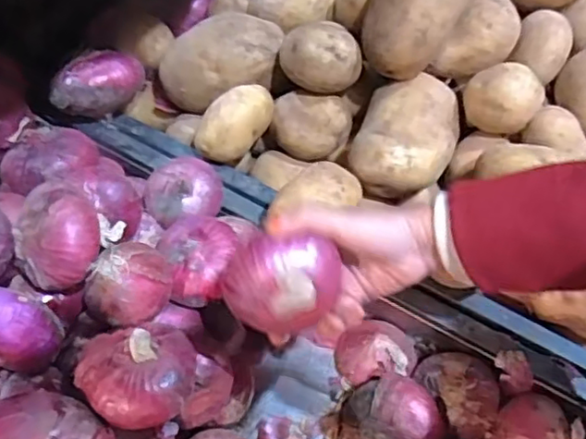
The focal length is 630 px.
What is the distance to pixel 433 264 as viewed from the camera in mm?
463

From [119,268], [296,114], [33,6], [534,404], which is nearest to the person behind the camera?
[119,268]

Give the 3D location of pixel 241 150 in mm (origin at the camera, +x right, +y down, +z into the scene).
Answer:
(-51, -69, 624)

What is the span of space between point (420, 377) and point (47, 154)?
374 millimetres

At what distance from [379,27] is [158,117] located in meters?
0.264

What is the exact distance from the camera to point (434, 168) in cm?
60.2

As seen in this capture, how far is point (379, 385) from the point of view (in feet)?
1.747

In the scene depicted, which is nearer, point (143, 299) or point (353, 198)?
point (143, 299)

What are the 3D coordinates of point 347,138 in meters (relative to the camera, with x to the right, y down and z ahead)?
(0.057, -0.086, 0.675)

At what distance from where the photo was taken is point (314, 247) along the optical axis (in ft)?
1.459

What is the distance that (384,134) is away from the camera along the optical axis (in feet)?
1.994

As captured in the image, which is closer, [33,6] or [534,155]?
[534,155]

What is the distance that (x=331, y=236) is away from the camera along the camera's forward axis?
44.6 centimetres

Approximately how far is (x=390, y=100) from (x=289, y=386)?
0.292 meters

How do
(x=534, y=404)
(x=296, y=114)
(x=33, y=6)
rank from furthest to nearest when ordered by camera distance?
(x=33, y=6) > (x=296, y=114) > (x=534, y=404)

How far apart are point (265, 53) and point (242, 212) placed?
0.564 ft

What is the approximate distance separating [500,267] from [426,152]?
18.9 cm

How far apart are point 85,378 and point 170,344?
6.2 cm

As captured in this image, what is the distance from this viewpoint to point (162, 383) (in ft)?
1.376

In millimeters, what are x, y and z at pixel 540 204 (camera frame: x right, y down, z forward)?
(153, -9, 405)

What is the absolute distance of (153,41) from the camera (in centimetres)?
67.6

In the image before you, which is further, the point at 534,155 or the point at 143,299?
the point at 534,155

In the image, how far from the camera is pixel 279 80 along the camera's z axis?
657mm
